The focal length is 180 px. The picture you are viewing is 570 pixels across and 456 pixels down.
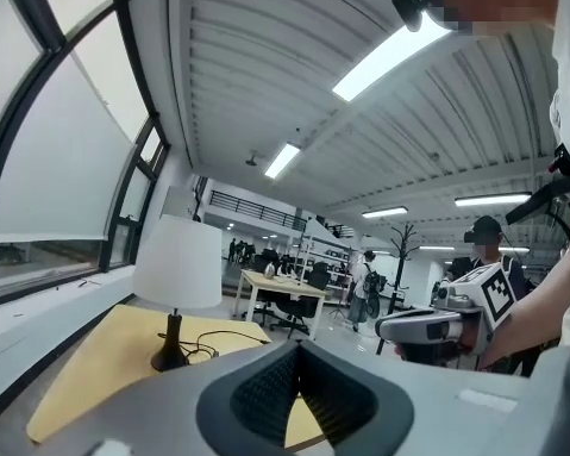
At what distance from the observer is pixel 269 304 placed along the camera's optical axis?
2712 millimetres

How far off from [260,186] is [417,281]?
5.100 metres

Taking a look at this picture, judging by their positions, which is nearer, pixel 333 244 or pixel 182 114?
pixel 182 114

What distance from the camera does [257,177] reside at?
4529 mm

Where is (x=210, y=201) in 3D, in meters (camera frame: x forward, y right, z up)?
(5.057, -2.162, 0.785)

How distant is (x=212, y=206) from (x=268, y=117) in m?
3.357

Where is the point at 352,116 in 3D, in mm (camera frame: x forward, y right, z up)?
(1758, 714, 1238)

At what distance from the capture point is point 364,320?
300.2 cm

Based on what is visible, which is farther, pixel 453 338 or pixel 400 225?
pixel 400 225

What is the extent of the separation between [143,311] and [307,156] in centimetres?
315.9

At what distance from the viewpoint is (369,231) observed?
453.9cm

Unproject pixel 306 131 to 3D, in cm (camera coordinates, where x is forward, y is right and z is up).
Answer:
(249.4, 29.6, 141.1)

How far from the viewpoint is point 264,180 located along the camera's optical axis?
460.7 cm

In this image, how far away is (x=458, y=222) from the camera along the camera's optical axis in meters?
3.248

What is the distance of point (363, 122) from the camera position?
6.562ft

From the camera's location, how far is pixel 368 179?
10.612ft

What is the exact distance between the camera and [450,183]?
2159 millimetres

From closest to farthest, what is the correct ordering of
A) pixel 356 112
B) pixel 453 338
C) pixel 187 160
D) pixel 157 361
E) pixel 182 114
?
pixel 453 338, pixel 157 361, pixel 356 112, pixel 182 114, pixel 187 160

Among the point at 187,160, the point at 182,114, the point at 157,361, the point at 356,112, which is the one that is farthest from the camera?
the point at 187,160

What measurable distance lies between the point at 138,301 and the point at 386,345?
12.895 ft

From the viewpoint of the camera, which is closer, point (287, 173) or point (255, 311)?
point (255, 311)

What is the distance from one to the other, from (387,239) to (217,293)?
5015mm

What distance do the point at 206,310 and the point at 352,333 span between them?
2.587m
